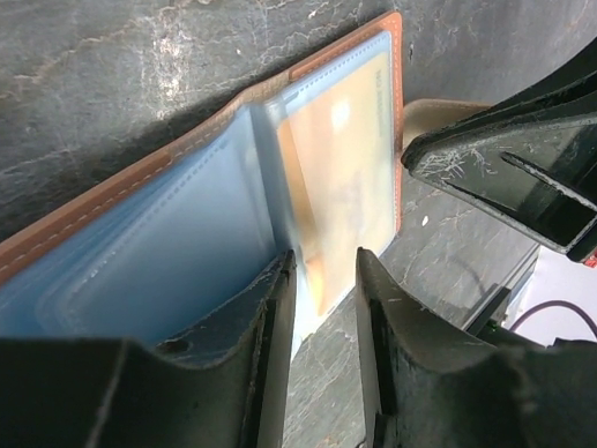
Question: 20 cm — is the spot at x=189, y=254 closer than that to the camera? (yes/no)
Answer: Yes

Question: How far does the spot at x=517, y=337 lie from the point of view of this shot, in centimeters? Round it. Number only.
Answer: 46

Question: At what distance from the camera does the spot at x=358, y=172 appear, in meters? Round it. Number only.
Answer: 0.16

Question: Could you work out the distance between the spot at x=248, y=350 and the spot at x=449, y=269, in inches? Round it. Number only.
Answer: 11

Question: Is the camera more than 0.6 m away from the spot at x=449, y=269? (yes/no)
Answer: No

